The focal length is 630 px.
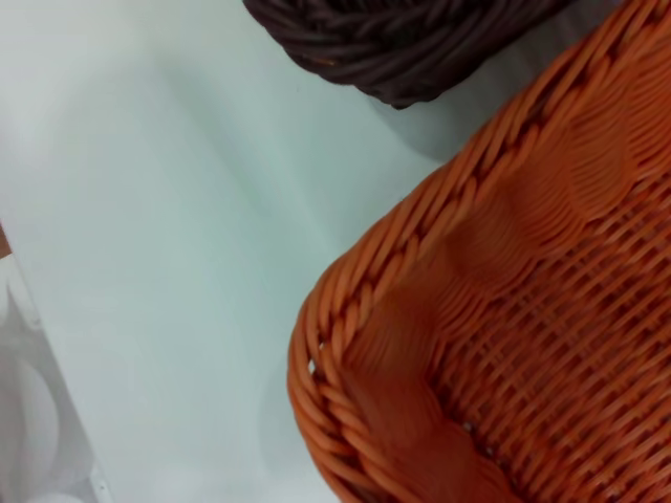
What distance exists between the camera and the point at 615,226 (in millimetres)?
223

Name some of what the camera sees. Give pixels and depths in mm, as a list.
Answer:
- orange basket (524, 314): 223 mm

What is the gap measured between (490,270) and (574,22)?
0.365ft

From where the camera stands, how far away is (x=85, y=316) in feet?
0.848

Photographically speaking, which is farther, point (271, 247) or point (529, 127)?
point (271, 247)

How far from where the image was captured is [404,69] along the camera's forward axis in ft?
0.513

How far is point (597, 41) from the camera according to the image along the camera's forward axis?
156 millimetres

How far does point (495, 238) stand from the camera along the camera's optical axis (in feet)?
0.652

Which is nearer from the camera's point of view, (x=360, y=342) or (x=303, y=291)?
(x=360, y=342)

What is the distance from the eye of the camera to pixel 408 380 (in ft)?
0.672

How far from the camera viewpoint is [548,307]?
22.2 cm

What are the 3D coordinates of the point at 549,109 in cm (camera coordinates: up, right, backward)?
(3.5, 5.1, -15.6)

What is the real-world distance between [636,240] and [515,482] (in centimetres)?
9.3

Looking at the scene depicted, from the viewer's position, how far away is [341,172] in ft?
0.838

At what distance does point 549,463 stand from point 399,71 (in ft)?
0.460

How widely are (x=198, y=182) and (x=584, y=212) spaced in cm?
14.9

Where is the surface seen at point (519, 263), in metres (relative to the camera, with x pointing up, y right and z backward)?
(-0.004, 0.061, -0.218)
